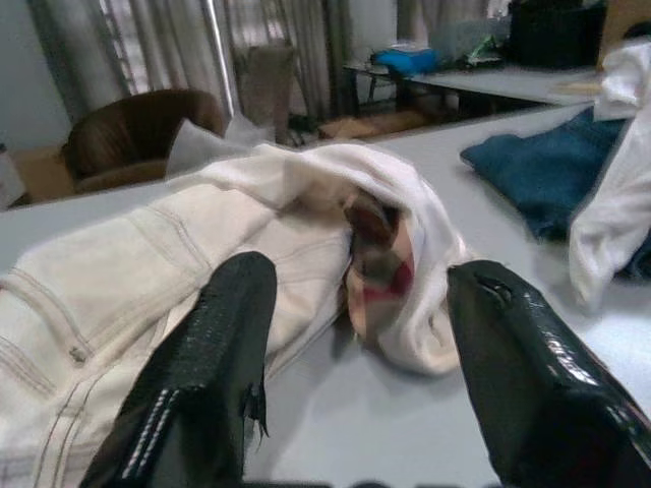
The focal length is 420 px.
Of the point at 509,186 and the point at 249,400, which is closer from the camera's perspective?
the point at 249,400

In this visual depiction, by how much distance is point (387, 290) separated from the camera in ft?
1.00

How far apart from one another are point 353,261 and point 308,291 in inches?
1.82

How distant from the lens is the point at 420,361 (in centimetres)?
27.7

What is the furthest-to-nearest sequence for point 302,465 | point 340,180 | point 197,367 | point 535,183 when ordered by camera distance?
point 535,183
point 340,180
point 302,465
point 197,367

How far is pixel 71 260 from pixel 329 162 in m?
0.21

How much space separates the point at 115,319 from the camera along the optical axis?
0.827 ft

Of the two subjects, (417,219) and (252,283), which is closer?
(252,283)

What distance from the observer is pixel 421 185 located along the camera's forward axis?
338 mm

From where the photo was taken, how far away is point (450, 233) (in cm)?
31.1

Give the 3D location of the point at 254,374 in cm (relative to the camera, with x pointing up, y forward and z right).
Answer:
(-2.5, 7.9, -1.4)

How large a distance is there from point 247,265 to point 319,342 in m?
0.24

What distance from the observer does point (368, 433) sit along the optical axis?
10.04 inches

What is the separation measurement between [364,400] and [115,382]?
15.2cm

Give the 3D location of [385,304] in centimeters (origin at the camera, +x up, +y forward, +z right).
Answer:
(-4.3, 30.4, 4.1)

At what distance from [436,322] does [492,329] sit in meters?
0.22

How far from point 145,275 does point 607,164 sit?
18.38 inches

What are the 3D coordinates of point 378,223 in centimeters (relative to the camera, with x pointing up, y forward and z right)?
(1.8, 32.5, 3.9)

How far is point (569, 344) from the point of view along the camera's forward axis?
0.07 m

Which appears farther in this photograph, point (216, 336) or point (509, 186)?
point (509, 186)

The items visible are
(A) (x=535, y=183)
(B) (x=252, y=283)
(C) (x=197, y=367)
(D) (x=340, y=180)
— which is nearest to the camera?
(C) (x=197, y=367)

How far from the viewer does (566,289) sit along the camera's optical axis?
1.205ft

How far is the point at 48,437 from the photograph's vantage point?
0.19 m
